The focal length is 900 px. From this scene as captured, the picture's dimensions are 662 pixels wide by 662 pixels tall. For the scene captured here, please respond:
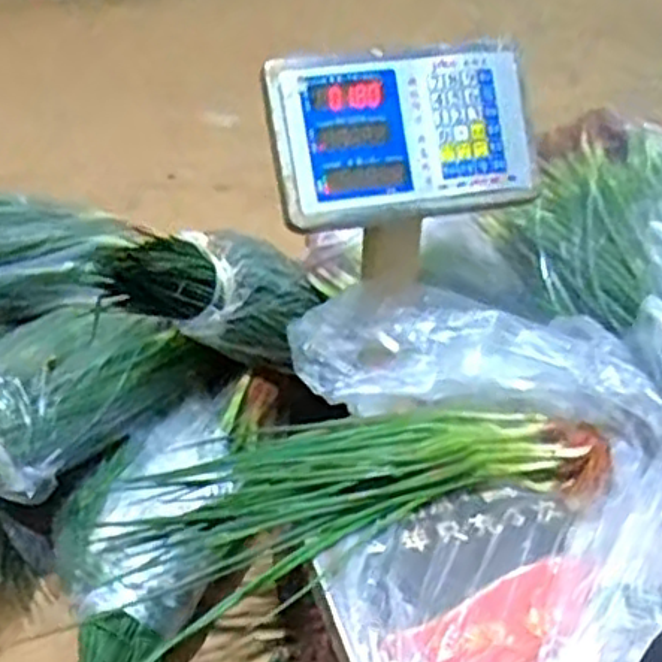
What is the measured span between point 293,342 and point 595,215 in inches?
14.18

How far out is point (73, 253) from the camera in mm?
1174

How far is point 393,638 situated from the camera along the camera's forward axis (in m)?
0.663

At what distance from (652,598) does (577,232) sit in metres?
0.484

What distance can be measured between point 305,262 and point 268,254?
0.053 m

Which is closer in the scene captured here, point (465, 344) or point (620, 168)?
point (465, 344)

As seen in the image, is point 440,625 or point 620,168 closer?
point 440,625

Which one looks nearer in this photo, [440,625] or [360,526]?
[440,625]

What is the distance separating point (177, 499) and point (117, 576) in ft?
0.369

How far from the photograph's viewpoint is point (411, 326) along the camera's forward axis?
0.863 m

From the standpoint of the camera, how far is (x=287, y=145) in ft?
2.614

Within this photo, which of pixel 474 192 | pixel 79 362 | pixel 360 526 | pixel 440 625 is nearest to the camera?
pixel 440 625

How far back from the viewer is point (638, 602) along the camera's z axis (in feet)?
1.984

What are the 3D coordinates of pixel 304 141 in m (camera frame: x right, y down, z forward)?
(-0.024, -0.165, 0.802)

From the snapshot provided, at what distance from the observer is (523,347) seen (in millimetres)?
810

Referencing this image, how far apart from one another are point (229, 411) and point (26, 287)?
32.5 centimetres

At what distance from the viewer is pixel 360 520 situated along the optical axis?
76.8cm

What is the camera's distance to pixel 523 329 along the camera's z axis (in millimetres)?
815

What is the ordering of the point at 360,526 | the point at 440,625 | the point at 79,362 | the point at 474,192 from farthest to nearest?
the point at 79,362 → the point at 474,192 → the point at 360,526 → the point at 440,625

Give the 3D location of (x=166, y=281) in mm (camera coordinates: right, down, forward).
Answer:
(-174, -52, 960)

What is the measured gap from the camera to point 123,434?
3.299 feet

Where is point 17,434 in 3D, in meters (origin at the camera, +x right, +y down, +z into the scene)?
(-0.322, 0.106, 0.916)

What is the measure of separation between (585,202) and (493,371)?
303 millimetres
